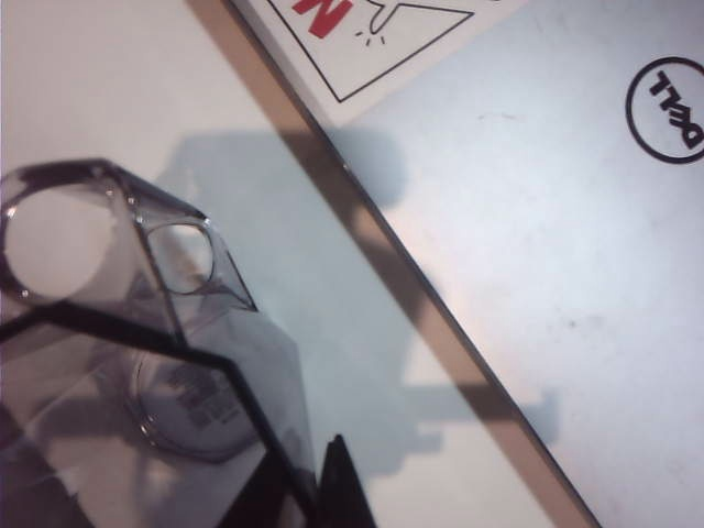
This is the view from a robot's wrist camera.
(1) Less than 0.13 metres between the lens and the point at (476, 441)? Yes or no?
Solution: No
(2) depth from camera for the point at (579, 228)
Solution: I'd estimate 0.183 metres.
(3) How far apart are the point at (540, 228) and the point at (395, 87) in real space, point to point?
Solution: That's roughly 0.073 metres.
(4) Work out how far the point at (294, 196) is from the camera's viewpoint.
Solution: About 0.193 metres from the camera.
(5) How far into the scene is the point at (395, 87), counting from the camera?
Solution: Close to 0.178 metres.
(6) What's the camera's distance to the point at (479, 205)?
Solution: Around 0.180 metres.
(7) distance camera the point at (540, 228)
Solution: It's roughly 0.181 metres from the lens.
